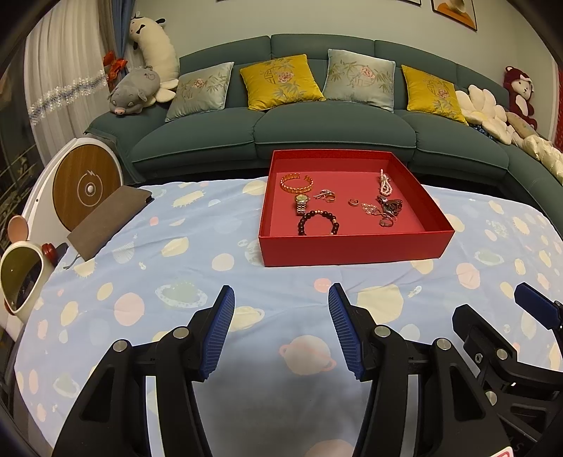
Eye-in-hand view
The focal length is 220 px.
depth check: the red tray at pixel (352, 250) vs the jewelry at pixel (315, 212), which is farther jewelry
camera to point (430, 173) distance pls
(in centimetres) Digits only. 85.4
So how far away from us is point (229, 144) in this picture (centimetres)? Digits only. 85.6
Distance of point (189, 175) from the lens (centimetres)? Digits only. 109.3
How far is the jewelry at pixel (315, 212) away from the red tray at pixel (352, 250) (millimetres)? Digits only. 107
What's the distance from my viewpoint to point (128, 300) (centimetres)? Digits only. 22.7
